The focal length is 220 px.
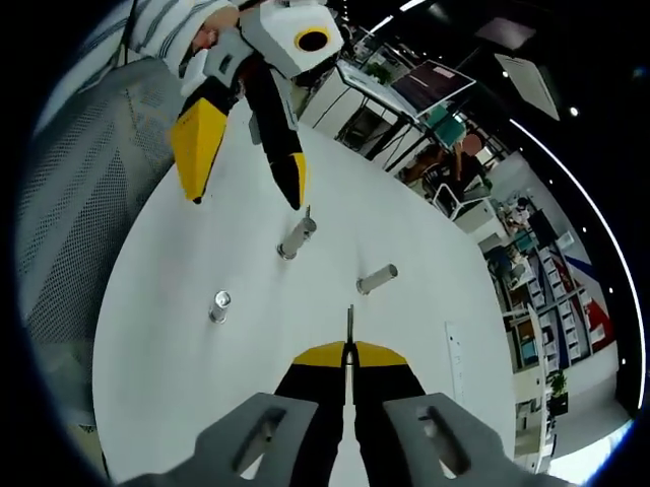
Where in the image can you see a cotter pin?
(349, 323)

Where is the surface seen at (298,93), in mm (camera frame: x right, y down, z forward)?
(-577, -2192, 2450)

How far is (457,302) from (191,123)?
0.60m

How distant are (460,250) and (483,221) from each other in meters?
2.83

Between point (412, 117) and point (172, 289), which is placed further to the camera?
point (412, 117)

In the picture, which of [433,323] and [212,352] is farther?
[433,323]

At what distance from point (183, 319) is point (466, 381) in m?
0.55

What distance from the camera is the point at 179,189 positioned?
0.705ft

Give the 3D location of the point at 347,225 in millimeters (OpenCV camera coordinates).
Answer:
(16, -38, 375)

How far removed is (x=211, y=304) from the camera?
0.18 m

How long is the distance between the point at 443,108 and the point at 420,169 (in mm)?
786

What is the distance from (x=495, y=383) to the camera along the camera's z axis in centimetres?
44.6

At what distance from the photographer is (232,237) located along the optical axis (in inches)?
9.27

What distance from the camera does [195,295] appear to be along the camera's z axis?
7.01 inches

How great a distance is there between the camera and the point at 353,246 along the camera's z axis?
0.36m

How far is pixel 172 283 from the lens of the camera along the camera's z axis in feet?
0.55

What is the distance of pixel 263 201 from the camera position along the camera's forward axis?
29.1cm

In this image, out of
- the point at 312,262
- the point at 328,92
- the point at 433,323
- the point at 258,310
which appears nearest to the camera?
the point at 258,310
